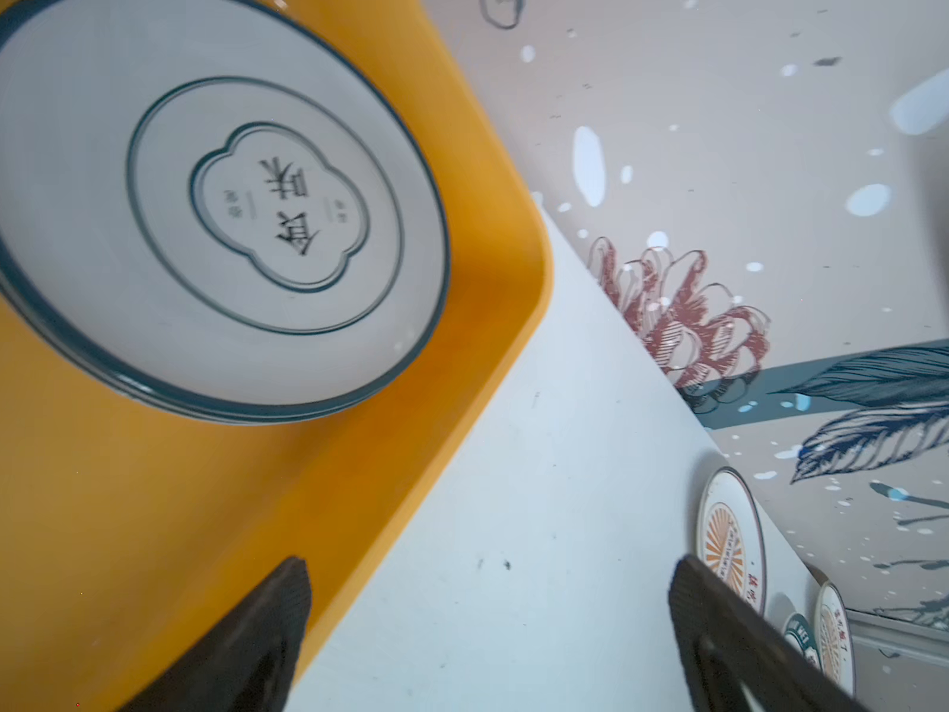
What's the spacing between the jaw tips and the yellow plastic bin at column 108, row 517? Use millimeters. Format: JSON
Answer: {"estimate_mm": 153}
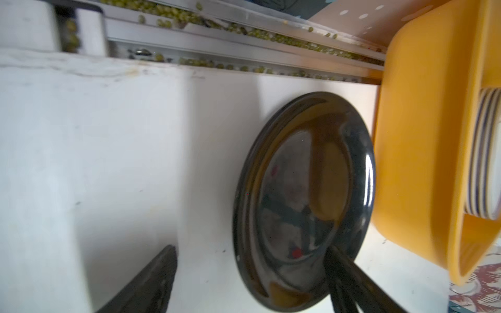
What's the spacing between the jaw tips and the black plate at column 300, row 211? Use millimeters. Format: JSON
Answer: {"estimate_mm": 57}
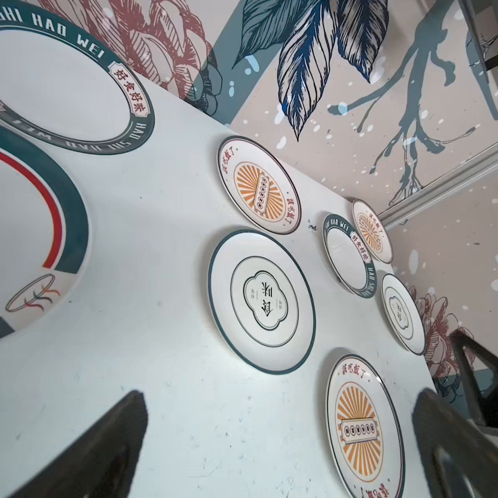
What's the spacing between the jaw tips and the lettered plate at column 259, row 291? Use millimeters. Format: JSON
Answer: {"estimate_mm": 283}
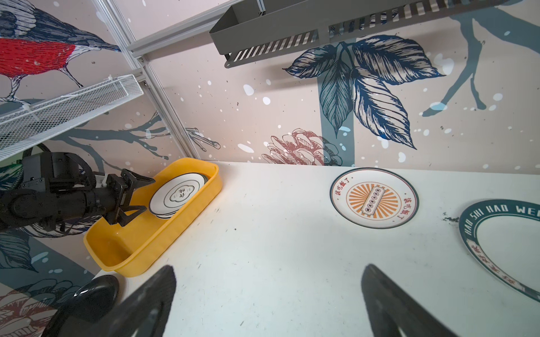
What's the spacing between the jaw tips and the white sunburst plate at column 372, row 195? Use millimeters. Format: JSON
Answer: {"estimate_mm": 431}
